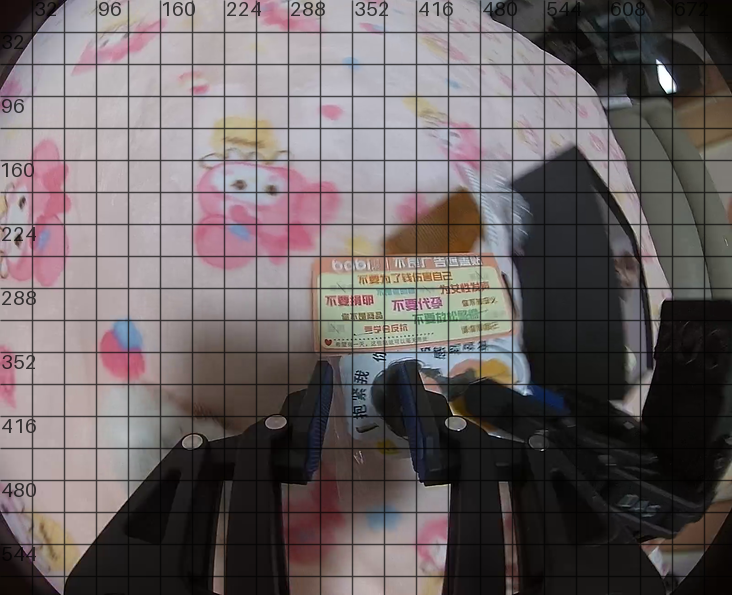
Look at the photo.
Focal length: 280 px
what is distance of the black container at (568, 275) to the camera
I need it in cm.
18.8

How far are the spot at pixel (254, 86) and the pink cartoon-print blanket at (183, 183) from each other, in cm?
9.5

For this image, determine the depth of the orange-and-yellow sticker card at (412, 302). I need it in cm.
14.4

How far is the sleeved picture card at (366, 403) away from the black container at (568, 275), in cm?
19.2

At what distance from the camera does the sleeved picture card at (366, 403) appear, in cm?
12.8

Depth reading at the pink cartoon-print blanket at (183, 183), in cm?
12.0

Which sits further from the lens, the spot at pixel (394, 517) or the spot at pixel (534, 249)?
spot at pixel (534, 249)

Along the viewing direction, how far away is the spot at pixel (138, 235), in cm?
10.7

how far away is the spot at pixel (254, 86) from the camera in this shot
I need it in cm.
14.3

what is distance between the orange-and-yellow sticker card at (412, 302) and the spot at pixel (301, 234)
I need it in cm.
6.9

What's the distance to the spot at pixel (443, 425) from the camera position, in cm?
7.9

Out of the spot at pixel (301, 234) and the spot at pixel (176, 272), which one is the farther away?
spot at pixel (301, 234)

